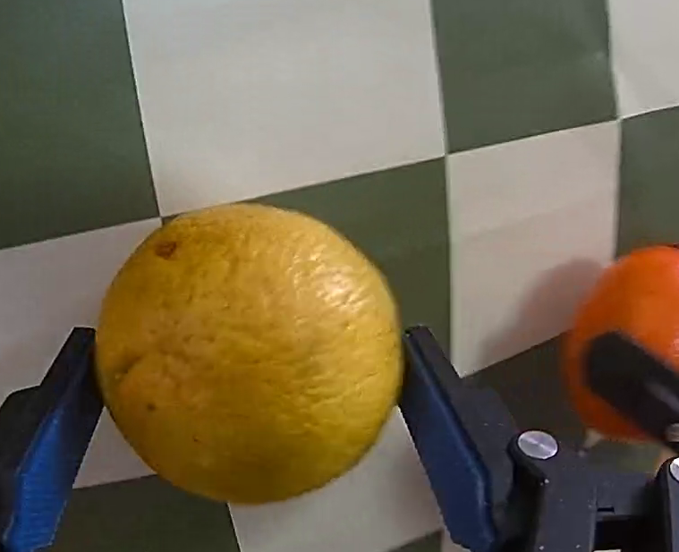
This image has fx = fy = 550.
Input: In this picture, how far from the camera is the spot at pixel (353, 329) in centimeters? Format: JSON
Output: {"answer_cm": 10}
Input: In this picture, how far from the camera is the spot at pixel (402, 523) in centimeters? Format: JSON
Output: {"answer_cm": 21}
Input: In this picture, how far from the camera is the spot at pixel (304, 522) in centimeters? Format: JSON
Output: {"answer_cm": 19}
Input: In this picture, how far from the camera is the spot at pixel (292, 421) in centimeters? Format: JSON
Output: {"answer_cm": 9}
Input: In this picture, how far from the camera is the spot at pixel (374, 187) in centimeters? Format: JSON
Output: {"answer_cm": 15}
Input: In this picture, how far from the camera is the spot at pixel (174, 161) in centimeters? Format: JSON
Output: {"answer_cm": 13}
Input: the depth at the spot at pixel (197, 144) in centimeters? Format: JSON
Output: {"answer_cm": 13}
